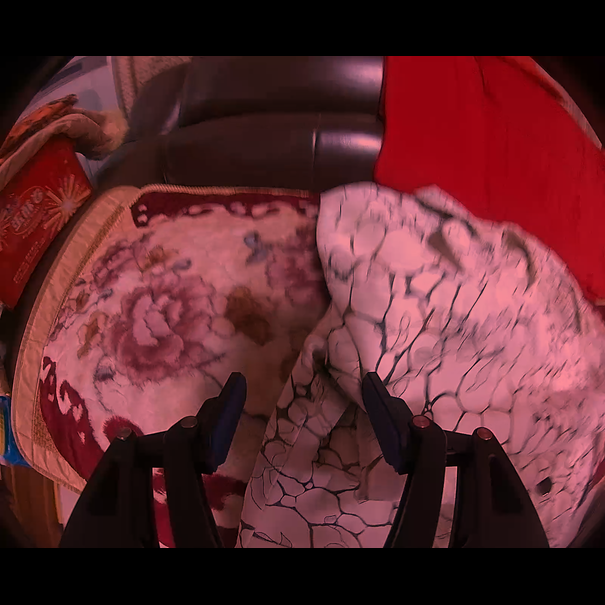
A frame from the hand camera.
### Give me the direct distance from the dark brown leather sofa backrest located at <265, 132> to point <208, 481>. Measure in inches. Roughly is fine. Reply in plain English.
The distance of the dark brown leather sofa backrest located at <265, 132> from point <208, 481> is about 16 inches.

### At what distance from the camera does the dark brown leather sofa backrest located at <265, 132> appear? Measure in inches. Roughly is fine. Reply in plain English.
As far as I can tell, the dark brown leather sofa backrest located at <265, 132> is 10 inches from the camera.

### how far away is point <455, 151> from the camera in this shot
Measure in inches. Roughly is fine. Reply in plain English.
The estimated depth of point <455, 151> from the camera is 8 inches.

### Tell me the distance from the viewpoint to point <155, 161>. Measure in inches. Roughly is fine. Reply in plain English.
Point <155, 161> lies at roughly 13 inches from the camera.

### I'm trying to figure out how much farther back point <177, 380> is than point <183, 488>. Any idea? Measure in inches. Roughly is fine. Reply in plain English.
Subtracting the depth of point <183, 488> from that of point <177, 380> gives 4 inches.

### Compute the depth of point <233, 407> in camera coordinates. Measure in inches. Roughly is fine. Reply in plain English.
Point <233, 407> is at a depth of 4 inches.

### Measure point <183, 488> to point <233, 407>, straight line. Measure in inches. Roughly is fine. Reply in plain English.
The straight-line distance between point <183, 488> and point <233, 407> is 2 inches.

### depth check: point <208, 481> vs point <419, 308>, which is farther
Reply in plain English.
Between point <208, 481> and point <419, 308>, the greater distance from the camera belongs to point <419, 308>.

